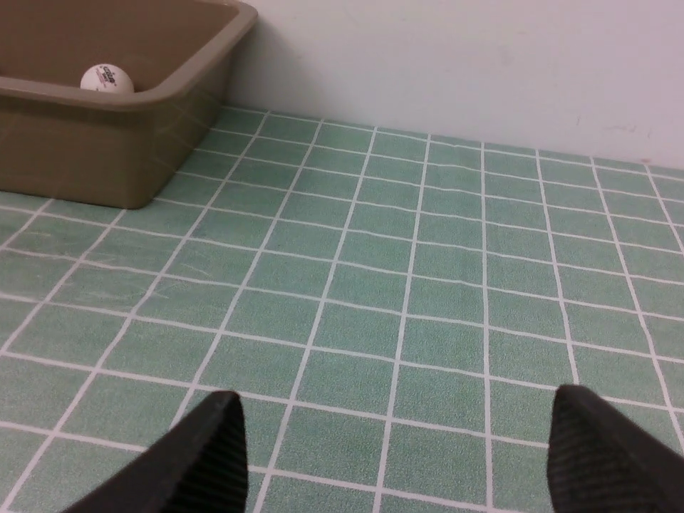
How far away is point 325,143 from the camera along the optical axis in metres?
0.541

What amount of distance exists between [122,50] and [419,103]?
257 mm

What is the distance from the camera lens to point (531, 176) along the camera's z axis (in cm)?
52.5

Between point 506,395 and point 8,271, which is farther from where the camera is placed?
point 8,271

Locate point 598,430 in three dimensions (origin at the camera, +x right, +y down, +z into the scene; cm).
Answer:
(3.8, 2.6, 9.4)

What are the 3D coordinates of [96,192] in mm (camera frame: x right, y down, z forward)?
(-156, -41, 424)

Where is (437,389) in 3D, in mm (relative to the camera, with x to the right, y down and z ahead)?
(48, 67, 322)

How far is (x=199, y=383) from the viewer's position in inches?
12.39

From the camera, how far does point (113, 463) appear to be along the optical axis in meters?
0.275

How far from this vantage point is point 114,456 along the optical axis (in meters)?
0.278

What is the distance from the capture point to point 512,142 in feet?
1.873

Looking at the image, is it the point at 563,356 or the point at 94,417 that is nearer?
the point at 94,417

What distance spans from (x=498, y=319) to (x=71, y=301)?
23.6 centimetres

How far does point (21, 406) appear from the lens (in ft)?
0.971

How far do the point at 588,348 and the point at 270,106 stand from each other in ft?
1.172

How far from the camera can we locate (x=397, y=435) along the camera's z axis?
0.971 ft

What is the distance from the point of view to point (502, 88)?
544 millimetres

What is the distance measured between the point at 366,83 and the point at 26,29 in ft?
0.957

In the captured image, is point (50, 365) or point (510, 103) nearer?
point (50, 365)

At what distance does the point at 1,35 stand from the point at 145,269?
327 mm

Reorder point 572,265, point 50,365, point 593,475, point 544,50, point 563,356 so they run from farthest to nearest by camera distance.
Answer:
1. point 544,50
2. point 572,265
3. point 563,356
4. point 50,365
5. point 593,475

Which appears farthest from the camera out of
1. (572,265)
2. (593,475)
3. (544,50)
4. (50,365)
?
(544,50)

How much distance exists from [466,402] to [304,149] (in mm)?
283
